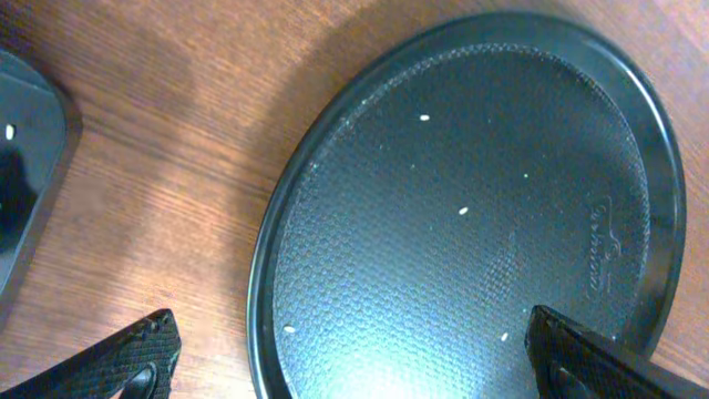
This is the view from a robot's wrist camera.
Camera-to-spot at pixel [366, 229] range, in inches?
9.0 inches

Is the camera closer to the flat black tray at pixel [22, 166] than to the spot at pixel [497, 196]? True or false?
True

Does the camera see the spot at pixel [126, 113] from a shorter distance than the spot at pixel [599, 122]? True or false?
True

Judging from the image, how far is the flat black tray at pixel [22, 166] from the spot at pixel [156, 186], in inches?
2.1 inches

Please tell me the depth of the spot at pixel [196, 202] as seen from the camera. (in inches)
7.6 inches

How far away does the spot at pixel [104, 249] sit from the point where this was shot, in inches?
7.2 inches

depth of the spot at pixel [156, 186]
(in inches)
7.3 inches

